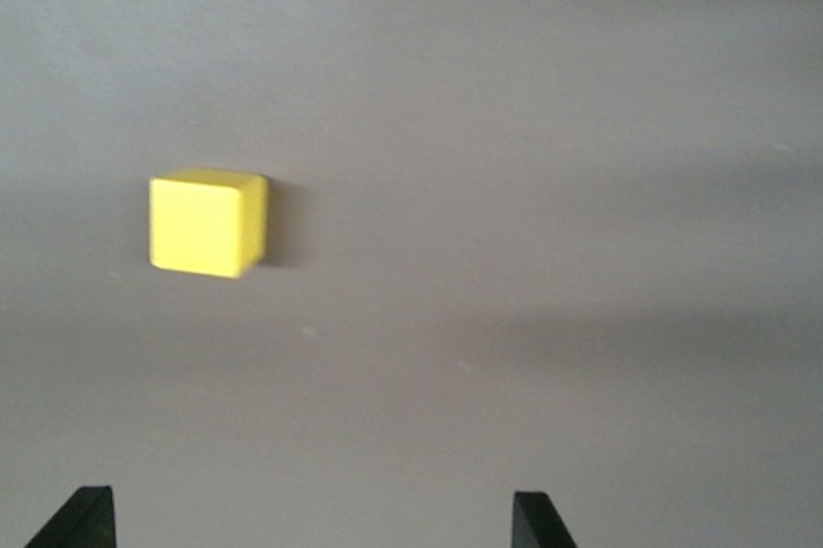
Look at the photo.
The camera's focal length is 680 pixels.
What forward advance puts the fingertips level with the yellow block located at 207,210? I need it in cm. Approximately 20.0 cm.
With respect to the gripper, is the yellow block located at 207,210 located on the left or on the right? Left for the yellow block located at 207,210.
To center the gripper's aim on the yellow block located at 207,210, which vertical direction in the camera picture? Move up in the image.
